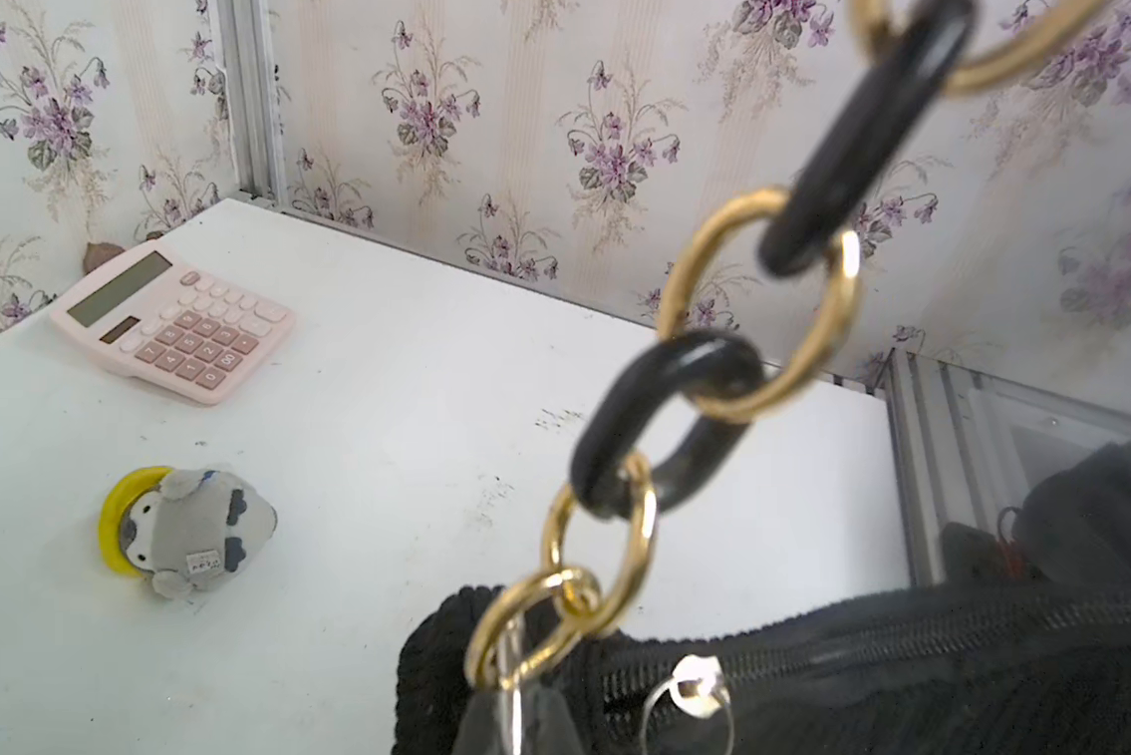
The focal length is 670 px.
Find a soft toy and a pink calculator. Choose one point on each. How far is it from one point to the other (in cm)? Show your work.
Soft toy: pixel (184, 522), depth ≈ 35.8 cm
Pink calculator: pixel (164, 322), depth ≈ 53.5 cm
Difference across the image ≈ 14.8 cm
Depth difference = 53.5 − 35.8 = 17.7 cm
Straight-line distance = √(difference across the image² + depth difference²) = √(14.8² + 17.7²) = 23.1 cm
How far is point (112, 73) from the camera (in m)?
0.616
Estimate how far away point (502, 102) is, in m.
0.697
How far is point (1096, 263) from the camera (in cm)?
58.4
